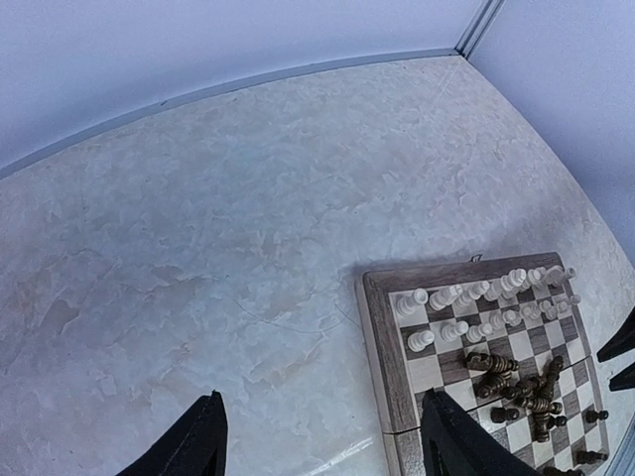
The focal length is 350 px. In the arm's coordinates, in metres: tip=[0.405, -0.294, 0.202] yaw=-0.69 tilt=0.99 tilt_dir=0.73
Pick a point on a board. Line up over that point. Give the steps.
Board: pixel (404, 372)
Going straight down, the gripper lands at: (267, 417)
Offset right in the picture ≈ 0.110 m
Offset up in the picture ≈ 0.035 m
Picture right, in the arm's axes = (cos(yaw), sin(yaw)) = (cos(-0.69), sin(-0.69)) = (0.771, -0.637)
Picture up, in the arm's axes = (-sin(yaw), cos(yaw)) = (0.637, 0.771)
Move = offset right · picture right + offset up · picture up = 0.110 · (0.771, -0.637) + 0.035 · (0.637, 0.771) = (0.107, -0.043) m
Target = tip + move = (0.405, -0.294) + (0.107, -0.043) = (0.512, -0.337) m
Length of the move = √(0.107² + (-0.043)²) = 0.115 m
Already lined up (within 0.02 m)? 0.115 ≥ 0.02, so no
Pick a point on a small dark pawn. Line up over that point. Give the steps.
Small dark pawn: pixel (585, 456)
Going straight down, the gripper lands at: (267, 417)
Offset right in the picture ≈ 0.332 m
Offset up in the picture ≈ -0.089 m
Picture right, in the arm's axes = (cos(yaw), sin(yaw)) = (cos(-0.69), sin(-0.69)) = (0.771, -0.637)
Picture up, in the arm's axes = (-sin(yaw), cos(yaw)) = (0.637, 0.771)
Move = offset right · picture right + offset up · picture up = 0.332 · (0.771, -0.637) + (-0.089) · (0.637, 0.771) = (0.199, -0.280) m
Target = tip + move = (0.405, -0.294) + (0.199, -0.280) = (0.604, -0.574) m
Length of the move = √(0.199² + (-0.280)²) = 0.344 m
Already lined up (within 0.02 m)? 0.344 ≥ 0.02, so no
